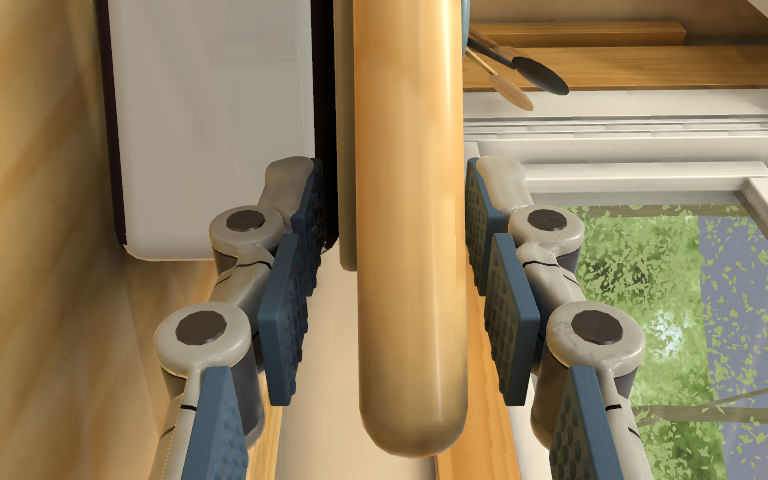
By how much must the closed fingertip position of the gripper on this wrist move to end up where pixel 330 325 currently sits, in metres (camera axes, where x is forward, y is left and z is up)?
(0.479, 0.057, -0.088)

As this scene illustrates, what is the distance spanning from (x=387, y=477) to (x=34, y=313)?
0.409 metres

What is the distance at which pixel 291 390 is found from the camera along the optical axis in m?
0.111

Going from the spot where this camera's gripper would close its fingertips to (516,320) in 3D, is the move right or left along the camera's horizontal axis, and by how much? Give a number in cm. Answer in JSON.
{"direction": "right", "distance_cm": 2.0}

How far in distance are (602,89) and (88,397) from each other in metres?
0.931

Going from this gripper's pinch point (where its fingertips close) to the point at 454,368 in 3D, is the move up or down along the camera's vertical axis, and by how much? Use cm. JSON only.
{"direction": "down", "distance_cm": 2.1}

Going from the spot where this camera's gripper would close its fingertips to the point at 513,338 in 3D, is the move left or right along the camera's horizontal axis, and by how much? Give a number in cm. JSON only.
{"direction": "right", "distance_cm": 2.0}

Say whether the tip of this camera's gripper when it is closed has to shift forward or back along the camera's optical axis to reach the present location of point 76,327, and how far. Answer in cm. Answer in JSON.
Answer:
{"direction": "forward", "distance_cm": 2.4}

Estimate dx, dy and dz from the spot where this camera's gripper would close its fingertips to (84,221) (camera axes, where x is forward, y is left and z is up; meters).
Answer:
(0.029, 0.086, 0.004)

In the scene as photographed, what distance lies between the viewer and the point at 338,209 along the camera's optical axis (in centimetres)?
18.0

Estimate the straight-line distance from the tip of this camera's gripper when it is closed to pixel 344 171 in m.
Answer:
0.043

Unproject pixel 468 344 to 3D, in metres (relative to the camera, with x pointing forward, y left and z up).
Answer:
(0.579, -0.080, -0.100)

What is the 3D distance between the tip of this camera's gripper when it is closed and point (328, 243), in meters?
0.050

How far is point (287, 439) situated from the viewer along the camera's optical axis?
1.729 feet

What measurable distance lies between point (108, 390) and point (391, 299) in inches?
5.03

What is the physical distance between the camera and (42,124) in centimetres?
14.9

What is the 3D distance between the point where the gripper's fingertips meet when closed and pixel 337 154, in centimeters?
4.7

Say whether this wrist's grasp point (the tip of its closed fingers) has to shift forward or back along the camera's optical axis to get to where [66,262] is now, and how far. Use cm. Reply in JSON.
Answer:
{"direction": "forward", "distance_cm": 1.9}

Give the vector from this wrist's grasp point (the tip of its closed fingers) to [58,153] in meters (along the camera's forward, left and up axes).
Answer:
(0.016, 0.086, 0.021)

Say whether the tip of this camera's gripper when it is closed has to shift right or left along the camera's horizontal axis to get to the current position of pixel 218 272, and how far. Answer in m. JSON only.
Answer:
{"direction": "left", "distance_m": 0.037}
